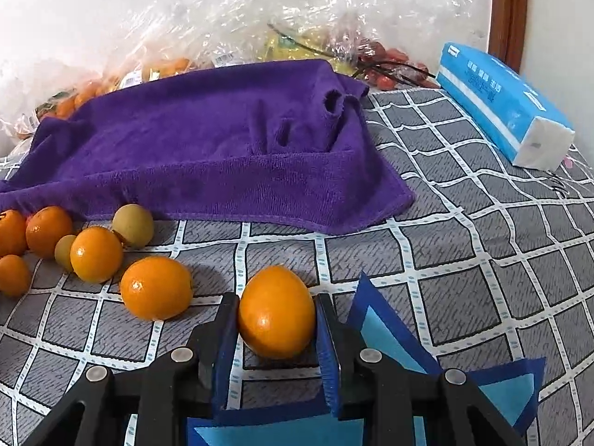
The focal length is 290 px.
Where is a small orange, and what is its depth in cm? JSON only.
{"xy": [276, 311], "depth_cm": 10.2}
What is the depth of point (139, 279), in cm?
11.9
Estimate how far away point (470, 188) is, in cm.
16.3
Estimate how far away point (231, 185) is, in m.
0.159
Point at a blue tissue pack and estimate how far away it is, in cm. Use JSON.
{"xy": [502, 103], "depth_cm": 17.1}
